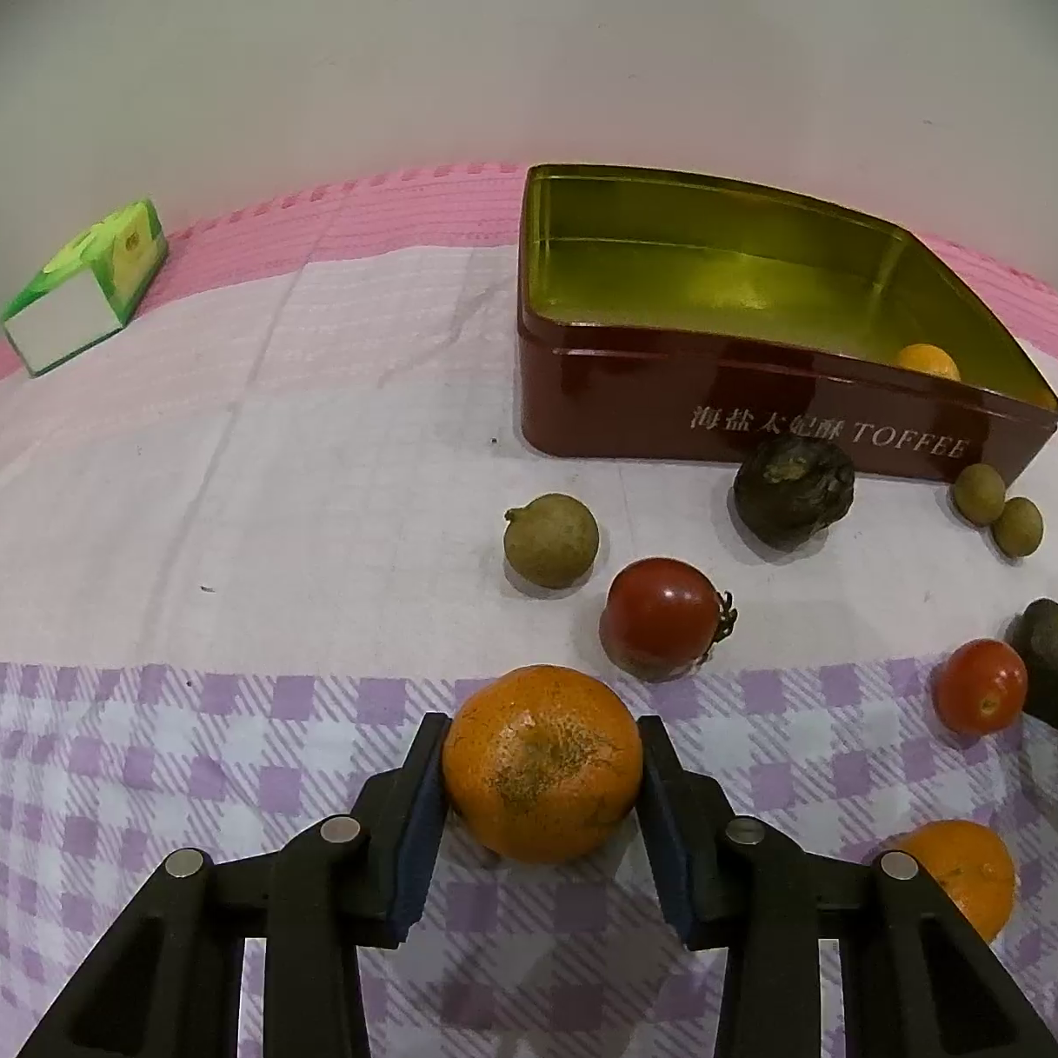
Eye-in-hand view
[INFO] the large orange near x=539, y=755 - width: 3.9 cm
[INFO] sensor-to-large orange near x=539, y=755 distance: 9.5 cm
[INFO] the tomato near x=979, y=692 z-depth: 11.1 cm
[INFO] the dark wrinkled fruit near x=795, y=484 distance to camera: 14.2 cm
